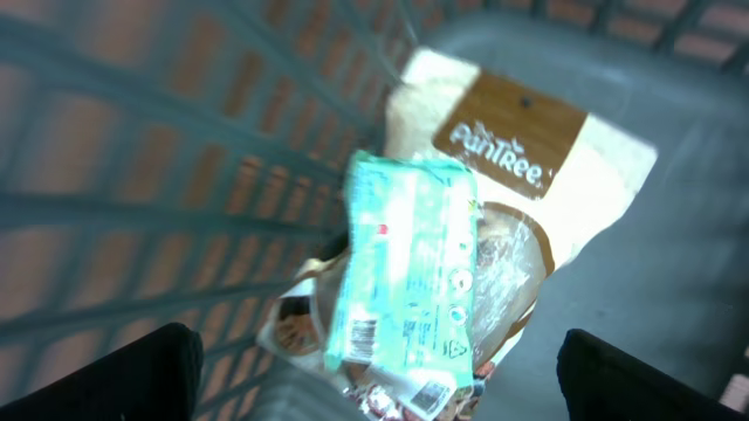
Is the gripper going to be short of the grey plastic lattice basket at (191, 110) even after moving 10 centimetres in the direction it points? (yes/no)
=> no
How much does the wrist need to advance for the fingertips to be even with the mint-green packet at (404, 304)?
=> 8.3 centimetres
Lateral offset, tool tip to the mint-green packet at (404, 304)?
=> 1.5 centimetres right
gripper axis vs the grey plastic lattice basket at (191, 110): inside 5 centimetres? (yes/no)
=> no
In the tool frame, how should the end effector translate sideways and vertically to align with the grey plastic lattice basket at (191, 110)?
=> 5.8 centimetres left and 4.8 centimetres up
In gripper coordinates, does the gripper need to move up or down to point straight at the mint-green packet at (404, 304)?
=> down
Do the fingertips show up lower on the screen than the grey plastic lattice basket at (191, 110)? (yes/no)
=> yes
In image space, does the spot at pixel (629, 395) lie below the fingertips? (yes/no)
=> yes
